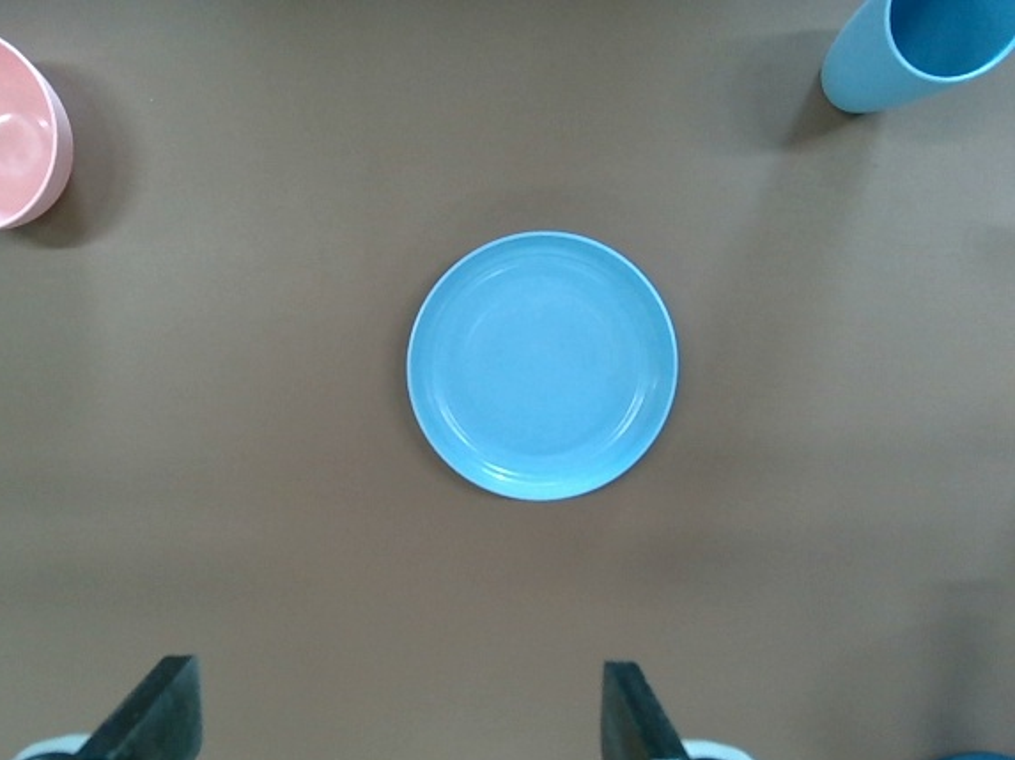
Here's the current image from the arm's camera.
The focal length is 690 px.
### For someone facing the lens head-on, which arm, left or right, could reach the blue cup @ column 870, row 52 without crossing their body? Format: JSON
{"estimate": "left"}

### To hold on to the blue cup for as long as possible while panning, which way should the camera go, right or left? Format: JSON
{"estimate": "right"}

